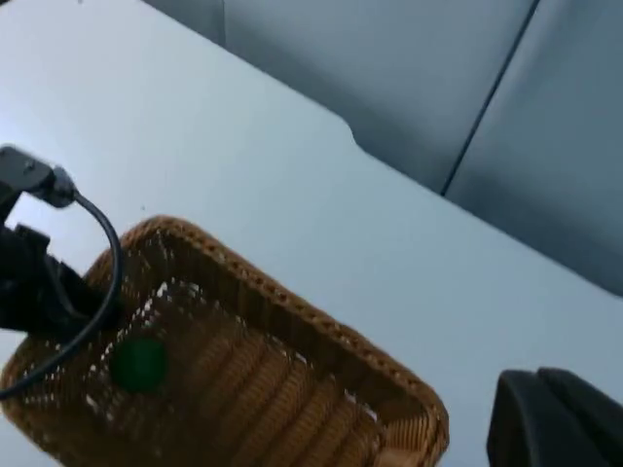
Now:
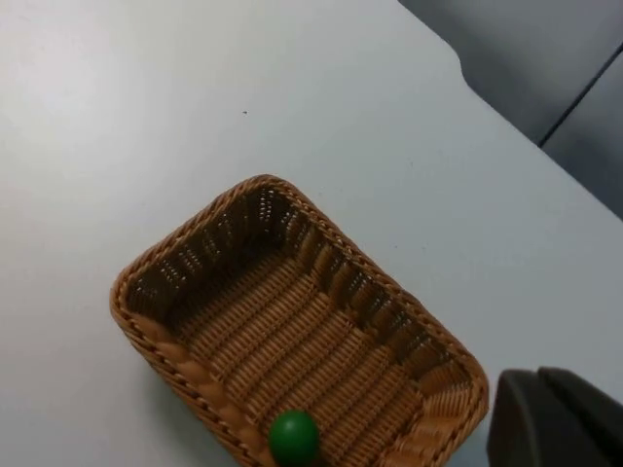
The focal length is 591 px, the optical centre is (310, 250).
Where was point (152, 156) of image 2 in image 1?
hidden
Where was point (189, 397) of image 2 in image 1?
out of view
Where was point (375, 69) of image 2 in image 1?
[270, 142]
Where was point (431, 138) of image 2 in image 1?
[333, 199]
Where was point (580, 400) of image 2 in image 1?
on the gripper
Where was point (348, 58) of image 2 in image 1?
[242, 136]
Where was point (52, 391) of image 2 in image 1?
out of view
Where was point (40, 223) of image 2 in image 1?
out of view
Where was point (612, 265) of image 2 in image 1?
[528, 294]
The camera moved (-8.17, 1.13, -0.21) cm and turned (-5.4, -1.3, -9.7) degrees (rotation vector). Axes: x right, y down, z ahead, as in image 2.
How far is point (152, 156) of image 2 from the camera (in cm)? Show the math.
Match in image 1: hidden, so can't triangulate
Estimated depth ≈ 62.1 cm
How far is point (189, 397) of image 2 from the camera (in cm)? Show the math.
Match in image 1: out of view, so can't triangulate
Estimated depth ≈ 46.5 cm
